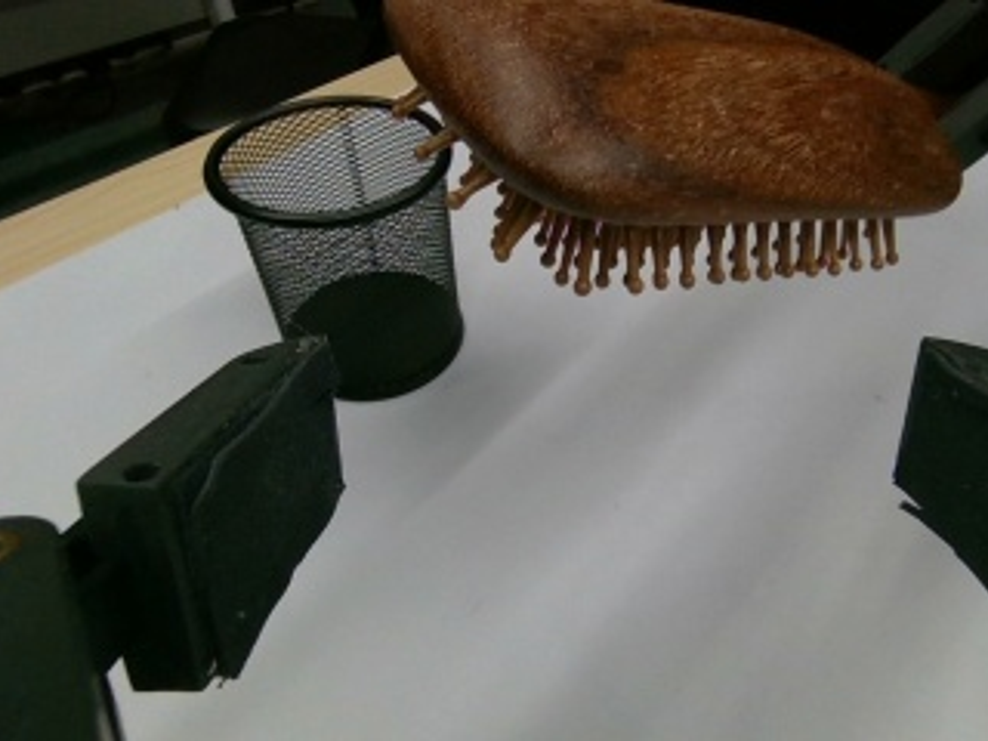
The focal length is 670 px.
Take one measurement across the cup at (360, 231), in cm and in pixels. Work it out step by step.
Real size ≈ 12.6 cm
Edge pixels: (298, 107), (433, 378)
Size in pixels = √((433 - 298)² + (378 - 107)²) = 303 px
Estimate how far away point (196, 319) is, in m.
0.327
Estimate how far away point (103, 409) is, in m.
0.288
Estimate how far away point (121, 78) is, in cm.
179.0
